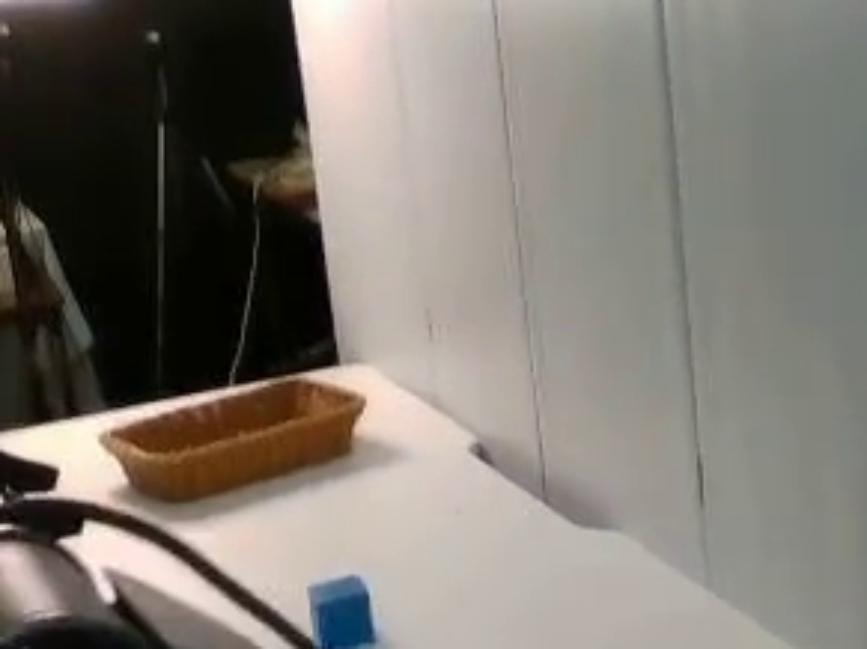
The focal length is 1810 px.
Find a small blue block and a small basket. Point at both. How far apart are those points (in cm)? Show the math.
Small blue block: pixel (341, 602), depth ~ 165.2 cm
Small basket: pixel (275, 427), depth ~ 217.6 cm
Gap in the image plane ~ 20.1 cm
Depth gap = 217.6 - 165.2 = 52.4 cm
Straight-line distance = sqrt(gap in the image plane**2 + depth gap**2) = sqrt(20.1**2 + 52.4**2) = 56.1 cm
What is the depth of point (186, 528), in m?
2.004
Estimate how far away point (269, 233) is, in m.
4.673
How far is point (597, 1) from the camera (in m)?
1.642
